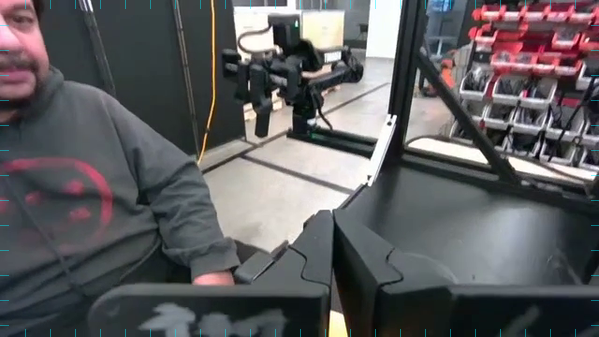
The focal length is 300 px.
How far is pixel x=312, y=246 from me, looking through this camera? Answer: 2.9 in
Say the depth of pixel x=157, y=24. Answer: 77.3 in
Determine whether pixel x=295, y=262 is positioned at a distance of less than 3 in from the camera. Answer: Yes
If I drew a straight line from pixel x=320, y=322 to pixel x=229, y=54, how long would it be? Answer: 24.3 in
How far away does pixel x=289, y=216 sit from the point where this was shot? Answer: 73.2 in
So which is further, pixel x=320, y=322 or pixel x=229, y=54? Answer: Pixel x=229, y=54
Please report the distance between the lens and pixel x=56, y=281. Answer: 20.8 in
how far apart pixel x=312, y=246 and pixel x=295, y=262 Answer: 0.4 in
